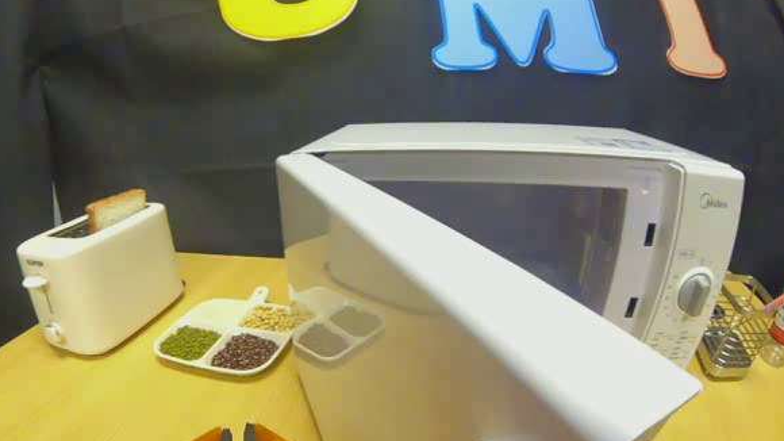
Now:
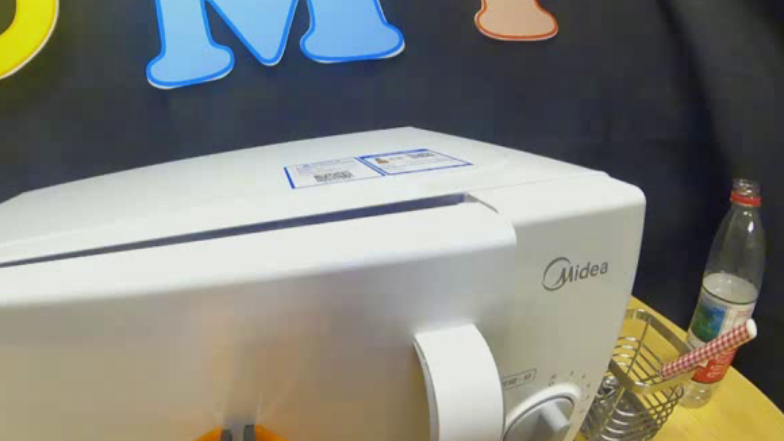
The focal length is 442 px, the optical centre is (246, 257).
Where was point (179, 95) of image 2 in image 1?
[454, 76]
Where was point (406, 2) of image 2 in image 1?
[617, 32]
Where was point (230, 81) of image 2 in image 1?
[493, 73]
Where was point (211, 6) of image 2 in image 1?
[481, 13]
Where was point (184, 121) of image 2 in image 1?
[457, 95]
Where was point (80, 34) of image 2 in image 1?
[379, 14]
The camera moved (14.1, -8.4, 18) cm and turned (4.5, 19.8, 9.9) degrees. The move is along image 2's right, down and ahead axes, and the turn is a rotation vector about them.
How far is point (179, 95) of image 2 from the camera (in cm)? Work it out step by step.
Match in image 1: (454, 76)
Lens distortion: too large to triangulate
Estimated depth ≈ 52.1 cm
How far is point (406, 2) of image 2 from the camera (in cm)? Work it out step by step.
Match in image 1: (617, 32)
Lens distortion: too large to triangulate
Estimated depth ≈ 47.2 cm
